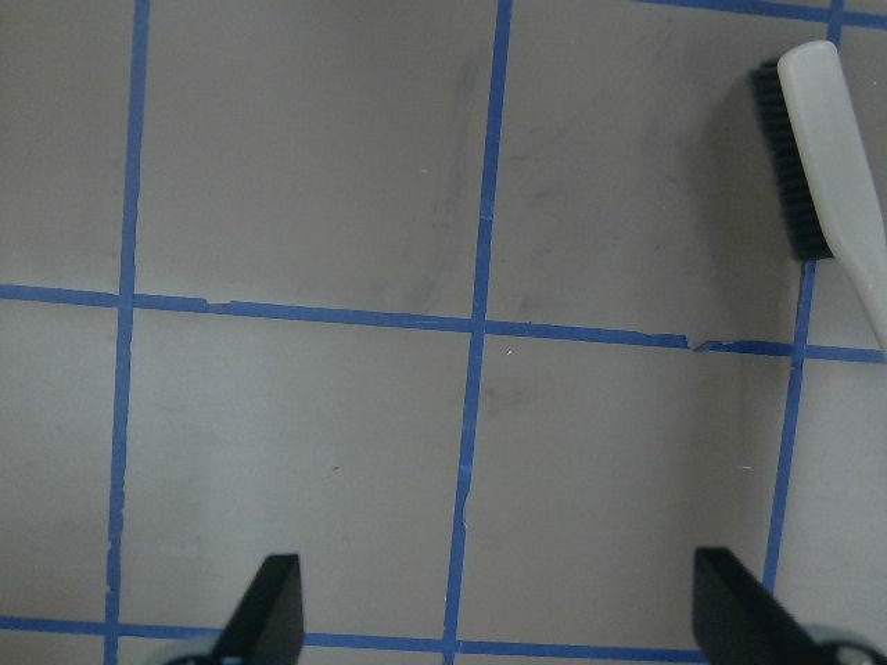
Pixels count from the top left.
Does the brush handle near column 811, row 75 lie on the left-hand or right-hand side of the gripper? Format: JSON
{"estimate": "right"}
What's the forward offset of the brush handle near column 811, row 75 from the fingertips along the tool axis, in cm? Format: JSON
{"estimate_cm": 26.3}
